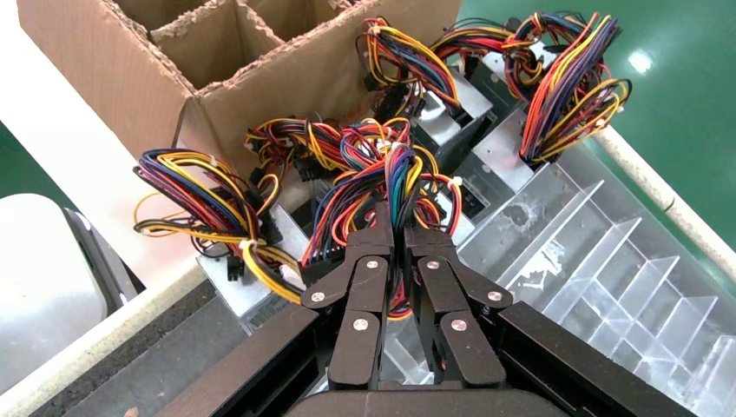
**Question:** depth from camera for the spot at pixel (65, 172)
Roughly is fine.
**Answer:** About 0.51 metres

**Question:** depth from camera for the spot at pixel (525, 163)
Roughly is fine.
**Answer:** About 0.39 metres

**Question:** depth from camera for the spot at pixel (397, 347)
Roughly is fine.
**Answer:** About 0.45 metres

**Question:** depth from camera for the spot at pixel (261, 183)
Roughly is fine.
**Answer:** About 0.34 metres

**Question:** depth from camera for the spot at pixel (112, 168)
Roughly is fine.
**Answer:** About 0.52 metres

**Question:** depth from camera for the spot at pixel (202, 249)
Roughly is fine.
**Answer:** About 0.31 metres

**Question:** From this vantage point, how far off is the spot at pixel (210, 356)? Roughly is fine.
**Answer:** About 0.42 metres

